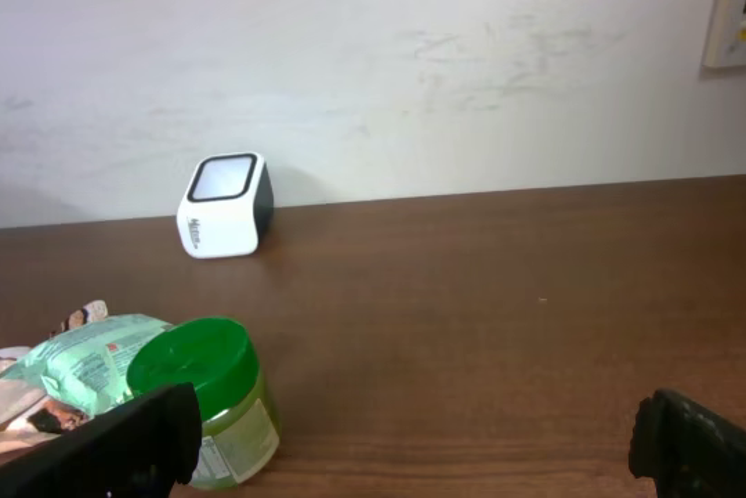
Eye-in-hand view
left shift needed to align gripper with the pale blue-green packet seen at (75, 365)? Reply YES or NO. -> YES
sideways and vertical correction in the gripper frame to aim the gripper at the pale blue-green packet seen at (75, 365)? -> left by 21.9 cm / down by 11.9 cm
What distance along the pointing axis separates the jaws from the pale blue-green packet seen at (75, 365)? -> about 15.7 cm
